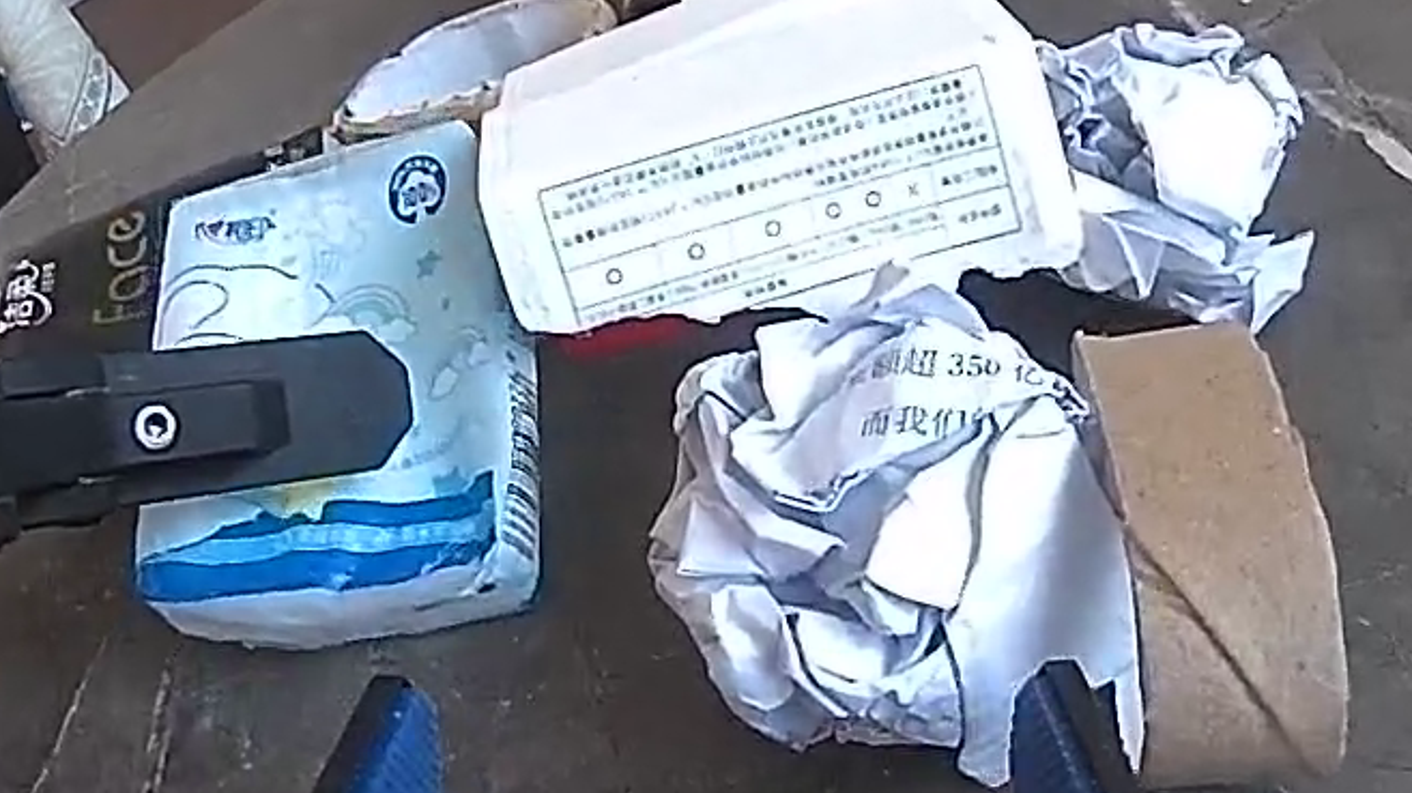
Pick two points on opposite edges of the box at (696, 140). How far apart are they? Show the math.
Actual span ~ 7.4 cm
Endpoints: (482, 172), (1046, 88)
Span in pixels = sqrt((1046 - 482)**2 + (172 - 88)**2) = 570 px
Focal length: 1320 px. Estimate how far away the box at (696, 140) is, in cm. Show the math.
Distance = focal length * actual span / span in pixels = 1320 * 7.4 / 570 = 17.1 cm
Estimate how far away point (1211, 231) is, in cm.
17.3
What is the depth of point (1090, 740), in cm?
10.2
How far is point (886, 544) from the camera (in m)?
0.131
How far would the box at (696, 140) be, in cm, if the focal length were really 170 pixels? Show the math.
Distance = focal length * actual span / span in pixels = 170 * 7.4 / 570 = 2.2 cm
